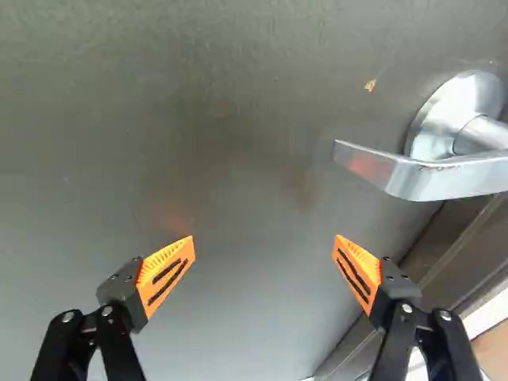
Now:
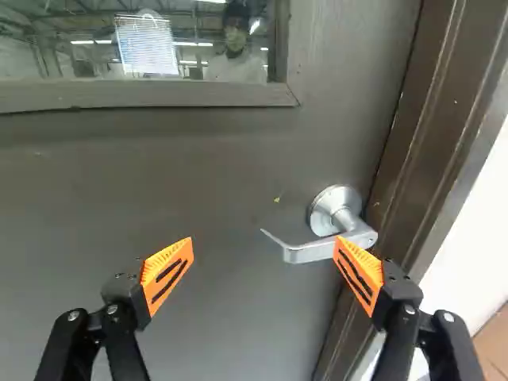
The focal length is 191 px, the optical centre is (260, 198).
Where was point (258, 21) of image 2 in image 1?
out of view
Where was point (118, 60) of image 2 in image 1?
out of view
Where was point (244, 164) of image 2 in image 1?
out of view
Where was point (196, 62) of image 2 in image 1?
out of view
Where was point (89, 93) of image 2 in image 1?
out of view
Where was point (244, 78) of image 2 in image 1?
out of view
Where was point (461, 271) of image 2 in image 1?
out of view
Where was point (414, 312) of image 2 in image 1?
on the gripper
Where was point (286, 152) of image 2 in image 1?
out of view
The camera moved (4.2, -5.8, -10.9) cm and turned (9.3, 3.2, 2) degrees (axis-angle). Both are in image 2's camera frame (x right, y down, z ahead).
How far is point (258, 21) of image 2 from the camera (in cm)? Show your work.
In image 1: out of view, so can't triangulate
Depth by eye ~ 17.1 cm
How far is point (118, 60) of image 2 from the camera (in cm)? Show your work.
In image 1: out of view, so can't triangulate
Depth by eye ~ 15.7 cm
